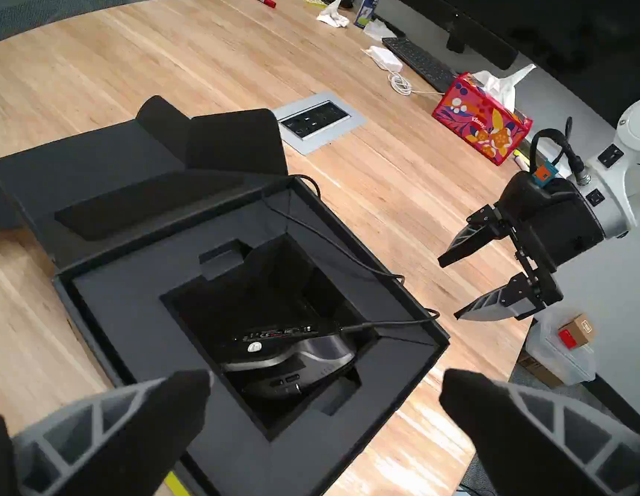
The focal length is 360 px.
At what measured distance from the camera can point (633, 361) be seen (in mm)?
1410

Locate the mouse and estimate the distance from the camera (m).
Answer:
(295,359), 0.256 m

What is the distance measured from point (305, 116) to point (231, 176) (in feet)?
1.29

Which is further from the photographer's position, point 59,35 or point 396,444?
point 59,35

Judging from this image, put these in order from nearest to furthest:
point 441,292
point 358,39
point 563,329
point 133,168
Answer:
point 133,168 → point 441,292 → point 358,39 → point 563,329

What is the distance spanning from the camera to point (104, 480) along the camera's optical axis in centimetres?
6.0

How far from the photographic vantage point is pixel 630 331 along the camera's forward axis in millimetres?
1358

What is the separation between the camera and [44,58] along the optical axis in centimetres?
57.1

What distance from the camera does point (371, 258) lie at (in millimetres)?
325

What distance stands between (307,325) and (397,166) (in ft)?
1.75

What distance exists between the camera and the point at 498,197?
824 millimetres

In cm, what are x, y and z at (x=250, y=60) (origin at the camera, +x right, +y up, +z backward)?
(-15.2, 41.4, -79.1)

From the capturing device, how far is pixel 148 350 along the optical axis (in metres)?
0.22

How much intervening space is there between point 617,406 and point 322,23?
86.22 inches

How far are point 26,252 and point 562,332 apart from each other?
1811mm

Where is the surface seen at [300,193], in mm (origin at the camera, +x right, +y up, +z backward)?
(-19, 54, -351)

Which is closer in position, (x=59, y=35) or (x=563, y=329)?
(x=59, y=35)

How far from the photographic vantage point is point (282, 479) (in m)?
0.20
